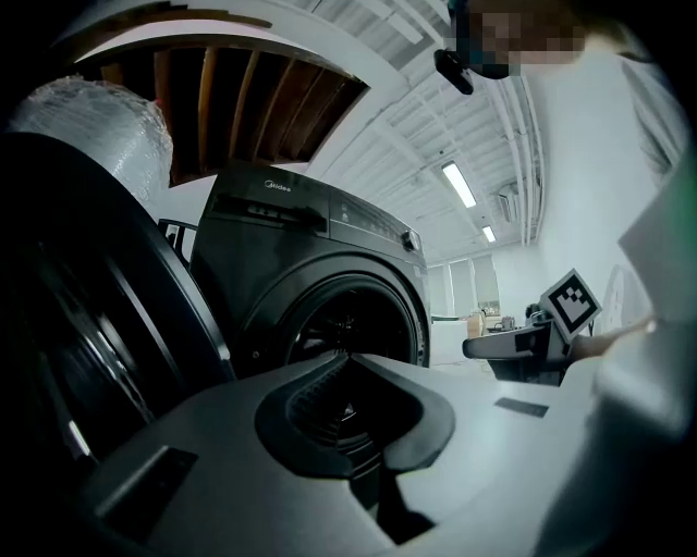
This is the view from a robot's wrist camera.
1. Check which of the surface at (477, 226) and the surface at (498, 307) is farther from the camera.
The surface at (498, 307).
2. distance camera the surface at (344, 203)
~0.328 metres.
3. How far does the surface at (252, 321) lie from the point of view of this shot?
~0.199 metres.
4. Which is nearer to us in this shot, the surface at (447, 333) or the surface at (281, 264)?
The surface at (281, 264).
